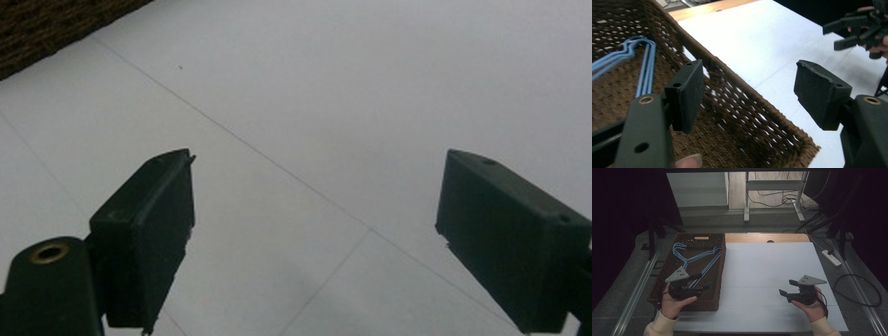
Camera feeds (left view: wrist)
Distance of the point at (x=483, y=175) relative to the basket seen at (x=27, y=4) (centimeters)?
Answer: 32 cm.
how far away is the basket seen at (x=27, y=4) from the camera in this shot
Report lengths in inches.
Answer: 10 in.
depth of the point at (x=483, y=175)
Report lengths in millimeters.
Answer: 85 mm.
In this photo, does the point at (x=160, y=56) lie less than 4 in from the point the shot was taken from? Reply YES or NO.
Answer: NO.
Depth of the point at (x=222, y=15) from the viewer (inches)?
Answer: 12 in.
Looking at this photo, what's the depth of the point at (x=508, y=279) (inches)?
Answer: 3 in.
